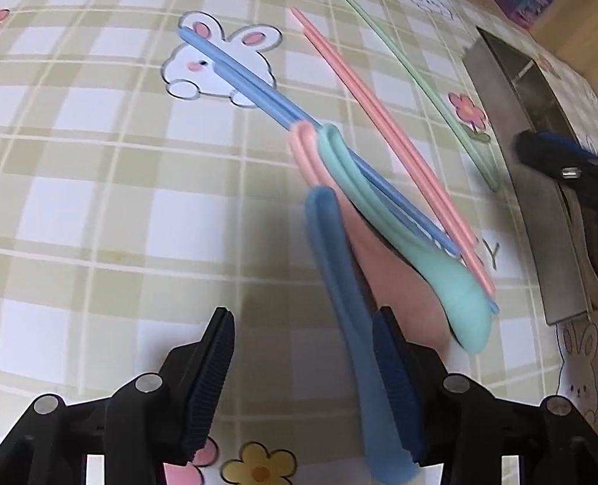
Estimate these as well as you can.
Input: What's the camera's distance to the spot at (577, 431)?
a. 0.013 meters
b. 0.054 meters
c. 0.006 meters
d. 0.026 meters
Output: b
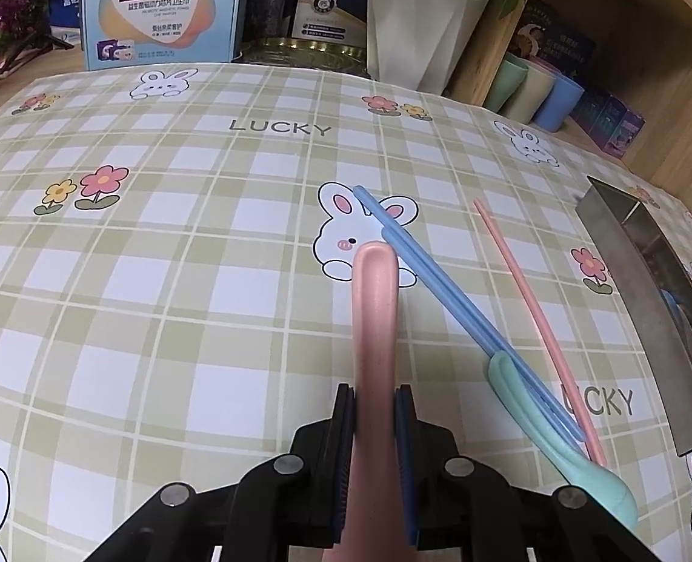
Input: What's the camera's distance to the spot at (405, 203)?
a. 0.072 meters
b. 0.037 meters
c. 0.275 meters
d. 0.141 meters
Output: c
